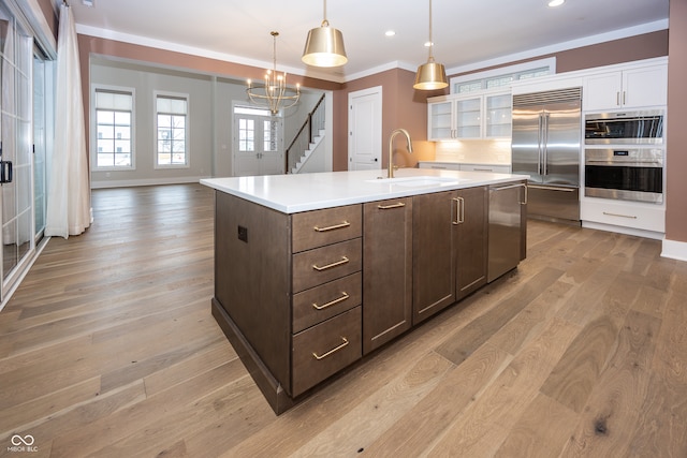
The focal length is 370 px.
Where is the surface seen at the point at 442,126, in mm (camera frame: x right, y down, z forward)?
(1857, -1927, 6910)

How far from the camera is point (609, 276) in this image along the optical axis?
3.09 m

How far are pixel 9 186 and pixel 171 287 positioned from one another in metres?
1.51

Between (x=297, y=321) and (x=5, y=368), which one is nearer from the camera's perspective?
(x=297, y=321)

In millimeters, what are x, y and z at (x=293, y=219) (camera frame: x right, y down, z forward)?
(-186, -36, 1378)

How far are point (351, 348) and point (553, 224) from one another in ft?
15.4

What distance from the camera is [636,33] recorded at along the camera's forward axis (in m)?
4.78

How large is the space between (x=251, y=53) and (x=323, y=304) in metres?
5.75

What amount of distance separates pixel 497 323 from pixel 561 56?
5.05 metres

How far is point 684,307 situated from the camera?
2463mm

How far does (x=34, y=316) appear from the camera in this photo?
227cm

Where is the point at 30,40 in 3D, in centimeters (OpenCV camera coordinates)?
(-290, -175, 342)

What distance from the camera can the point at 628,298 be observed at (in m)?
2.61

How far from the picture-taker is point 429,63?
3.15 meters

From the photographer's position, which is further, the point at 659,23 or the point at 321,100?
the point at 321,100

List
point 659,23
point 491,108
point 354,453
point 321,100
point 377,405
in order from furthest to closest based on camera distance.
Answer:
point 321,100
point 491,108
point 659,23
point 377,405
point 354,453

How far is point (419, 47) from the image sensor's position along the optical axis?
569cm

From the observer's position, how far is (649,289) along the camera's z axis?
9.19ft

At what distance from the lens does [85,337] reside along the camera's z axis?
2041 millimetres

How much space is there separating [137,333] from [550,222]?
211 inches

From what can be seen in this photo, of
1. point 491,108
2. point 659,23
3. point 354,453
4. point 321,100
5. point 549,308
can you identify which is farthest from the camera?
point 321,100

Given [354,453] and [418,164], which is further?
[418,164]

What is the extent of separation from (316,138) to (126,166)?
16.8 ft
